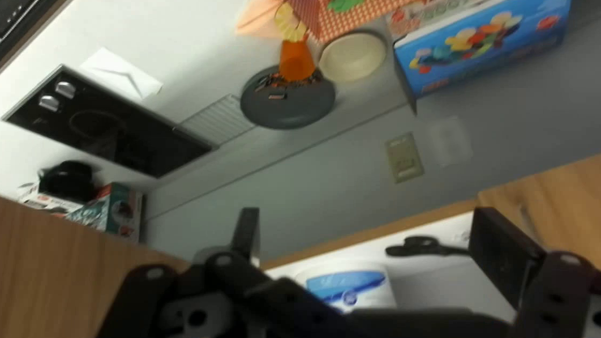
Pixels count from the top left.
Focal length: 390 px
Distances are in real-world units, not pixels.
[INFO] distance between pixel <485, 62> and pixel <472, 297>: 0.43 m.
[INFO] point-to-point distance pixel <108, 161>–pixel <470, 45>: 1.03 m.
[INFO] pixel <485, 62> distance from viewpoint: 0.75 m.
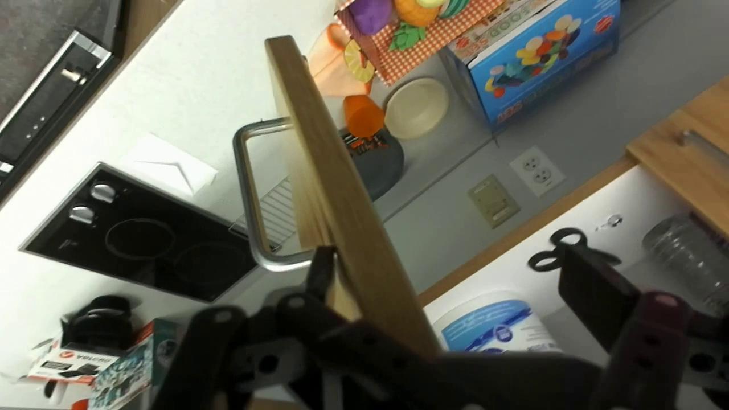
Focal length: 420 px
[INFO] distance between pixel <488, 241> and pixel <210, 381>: 0.83 m.
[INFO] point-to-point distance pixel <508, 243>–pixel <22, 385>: 1.42 m.
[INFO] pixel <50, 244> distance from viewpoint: 0.88 m.
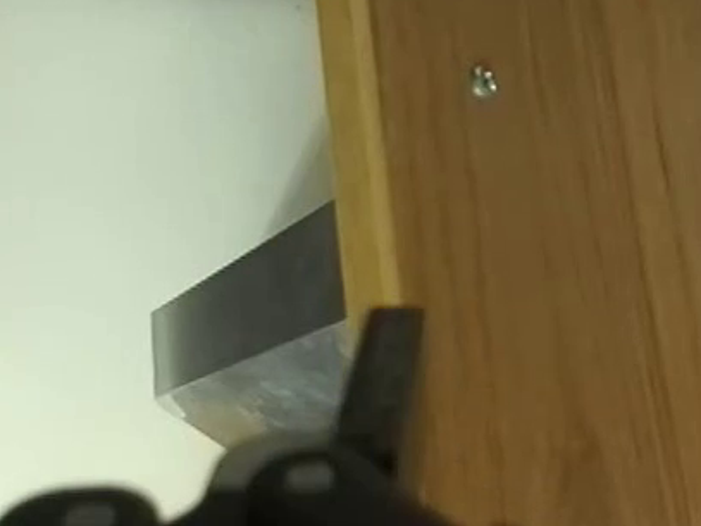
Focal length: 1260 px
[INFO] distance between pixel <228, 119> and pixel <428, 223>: 1.47 m.
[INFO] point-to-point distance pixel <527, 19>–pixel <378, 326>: 0.21 m.
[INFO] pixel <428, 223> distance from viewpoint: 0.30 m.
